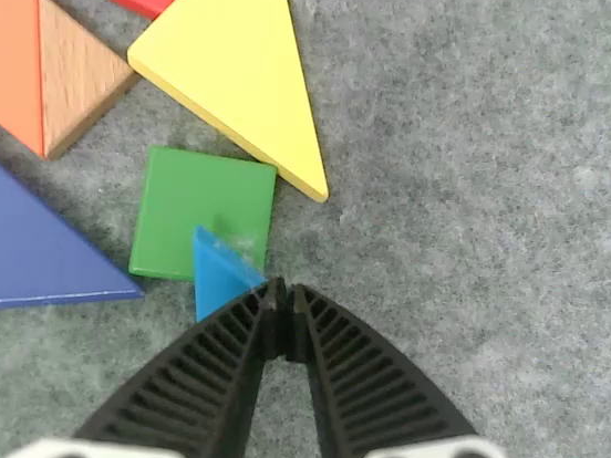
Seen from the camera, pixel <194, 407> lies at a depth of 89 mm.
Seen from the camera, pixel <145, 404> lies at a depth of 89 mm.
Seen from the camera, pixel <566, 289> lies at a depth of 158 mm.
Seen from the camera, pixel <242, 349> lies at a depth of 103 mm.
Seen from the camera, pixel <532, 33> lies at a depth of 169 mm.
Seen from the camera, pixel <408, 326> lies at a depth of 148 mm.
